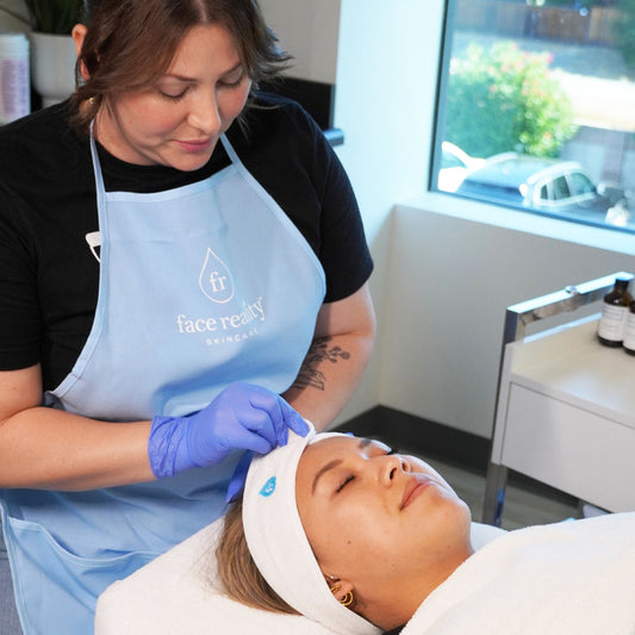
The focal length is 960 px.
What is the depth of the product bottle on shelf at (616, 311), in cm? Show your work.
Endpoints: (623, 276), (608, 346)
Actual span ≈ 16.7 cm
Span in pixels = √((623 − 608)² + (346 − 276)²) = 72 px
Depth = focal length × actual span ÷ span in pixels = 960 × 16.7 ÷ 72 = 222.7 cm
